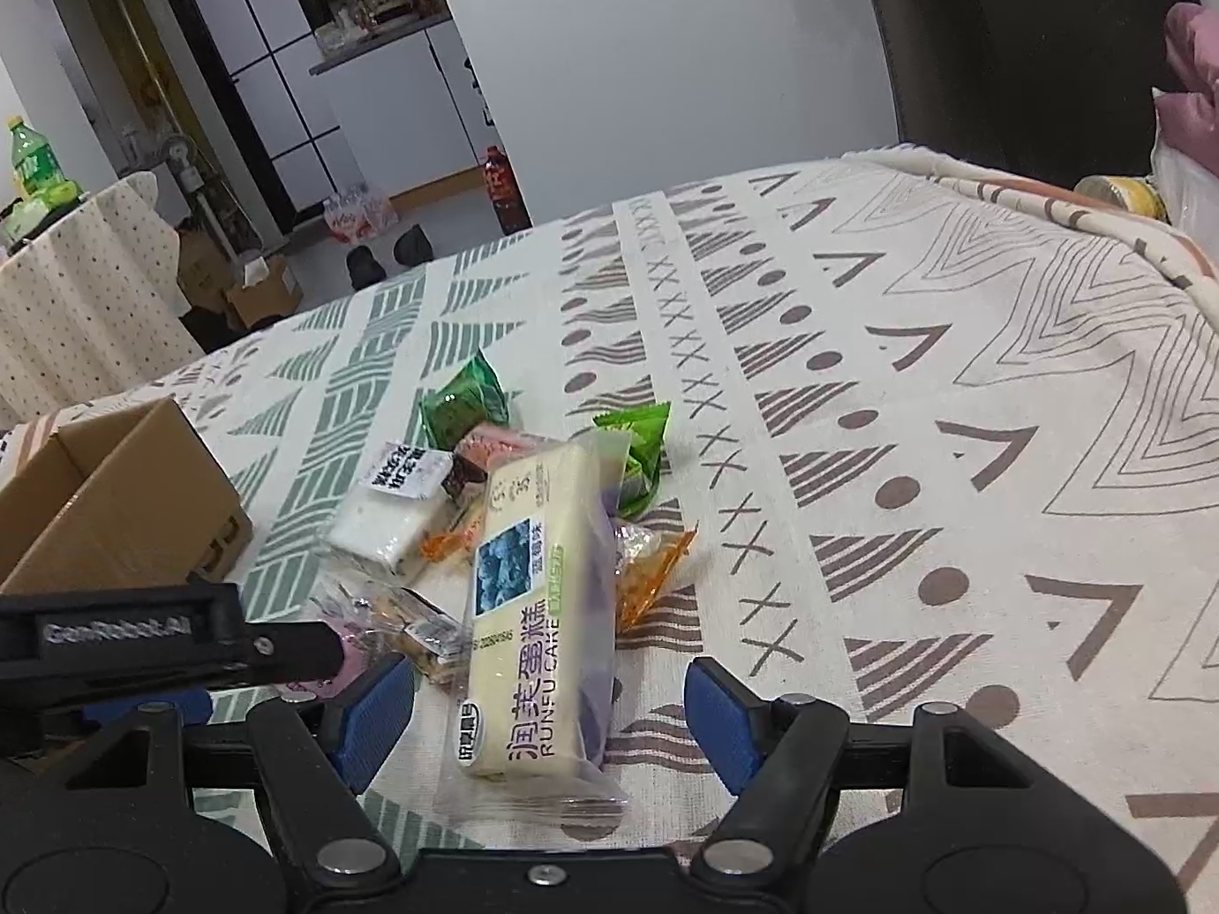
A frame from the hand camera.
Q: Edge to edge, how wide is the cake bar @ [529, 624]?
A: 1.9 inches
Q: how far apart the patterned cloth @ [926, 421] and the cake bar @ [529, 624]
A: 7.2 inches
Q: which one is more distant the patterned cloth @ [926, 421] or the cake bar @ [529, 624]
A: the patterned cloth
